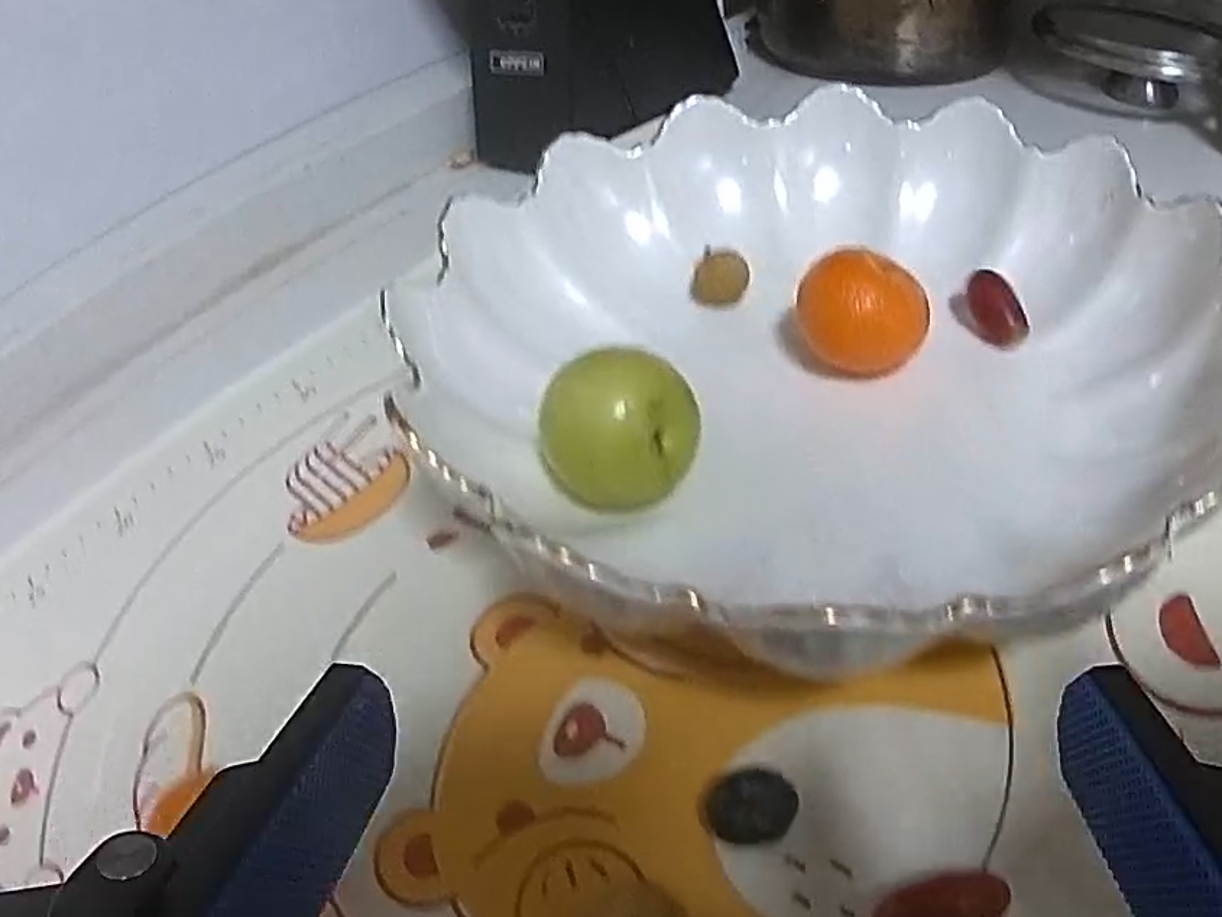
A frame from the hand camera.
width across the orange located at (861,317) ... 4.7 cm.
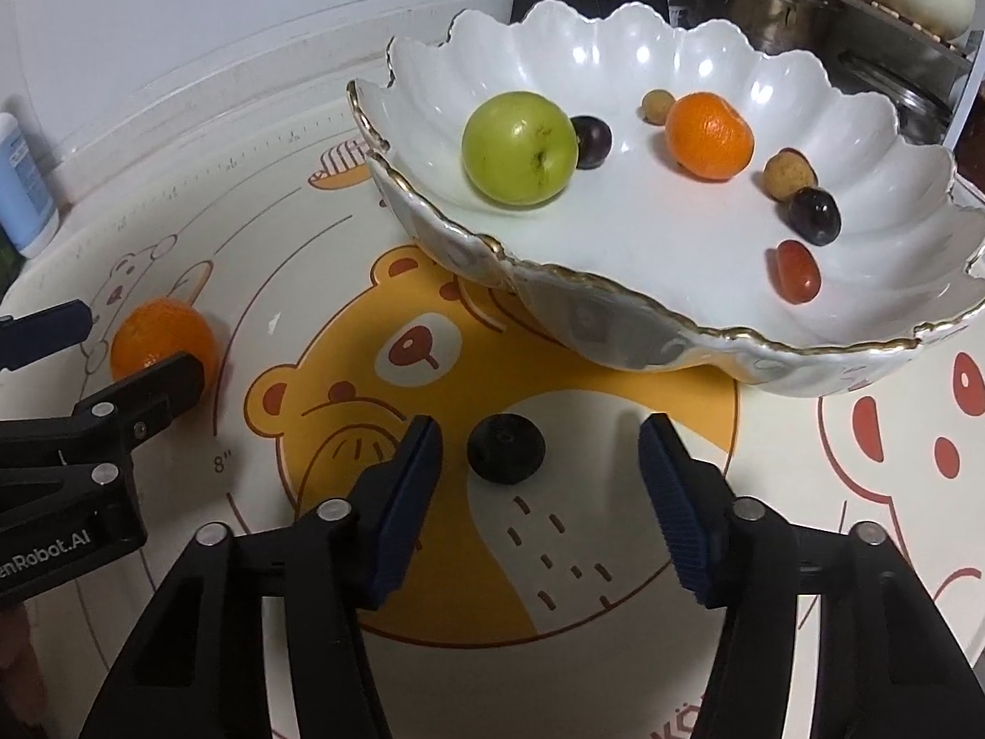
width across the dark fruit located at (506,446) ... 2.2 cm.
